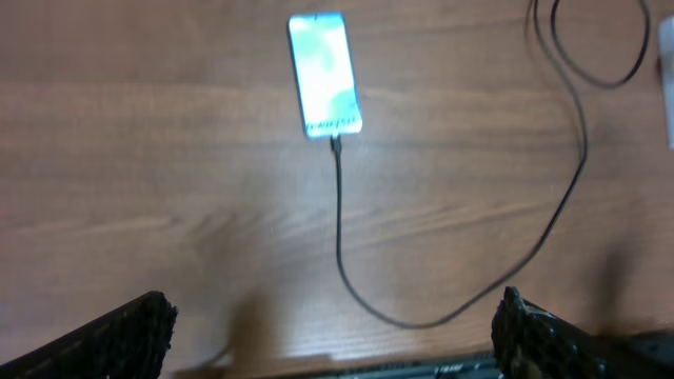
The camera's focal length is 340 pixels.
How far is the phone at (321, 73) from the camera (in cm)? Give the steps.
Physical size ≈ 7.5 cm
Edges: (296, 78), (352, 69)
Size in the image = sqrt((352 - 296)^2 + (78 - 69)^2) = 57 px
Distance = focal length * physical size / size in the image = 340 * 7.5 / 57 = 44.7 cm
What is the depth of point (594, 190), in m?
0.518
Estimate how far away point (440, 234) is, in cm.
47.3
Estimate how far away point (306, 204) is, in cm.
44.3
